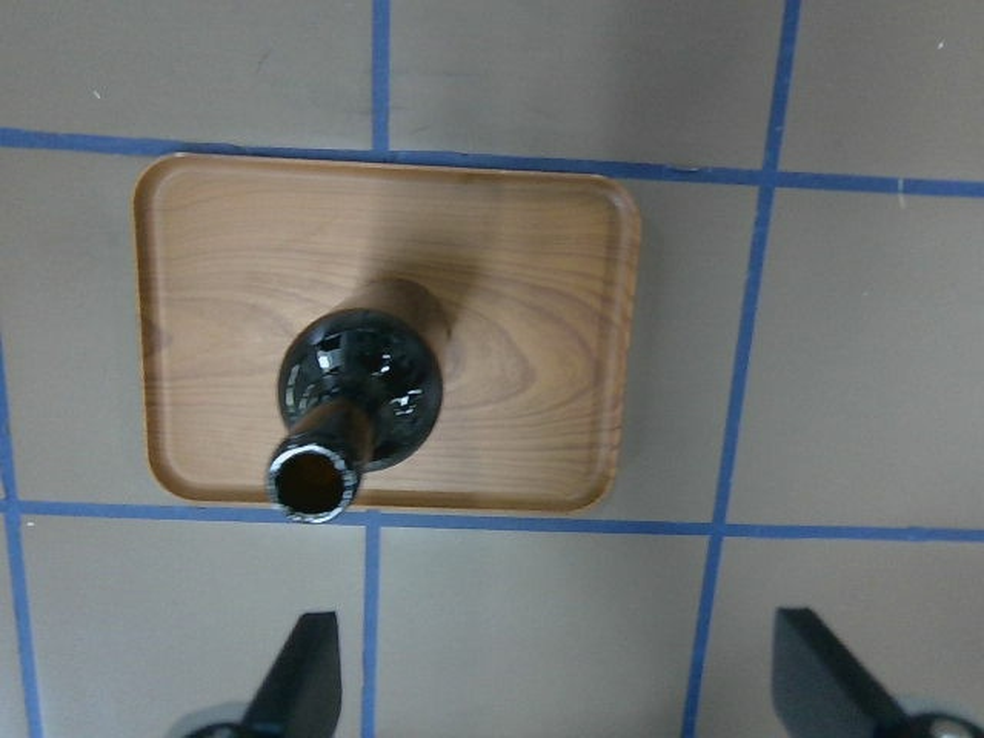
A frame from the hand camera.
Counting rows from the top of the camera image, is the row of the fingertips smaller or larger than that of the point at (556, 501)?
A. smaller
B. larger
B
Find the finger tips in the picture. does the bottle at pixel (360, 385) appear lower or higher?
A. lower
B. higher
B
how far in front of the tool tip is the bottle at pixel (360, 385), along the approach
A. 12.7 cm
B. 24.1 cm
A
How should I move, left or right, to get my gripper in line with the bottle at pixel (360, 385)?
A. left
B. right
A
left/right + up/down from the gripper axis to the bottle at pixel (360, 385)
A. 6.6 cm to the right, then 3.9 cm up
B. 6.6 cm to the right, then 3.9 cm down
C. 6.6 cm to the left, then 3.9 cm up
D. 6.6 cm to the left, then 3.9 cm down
C
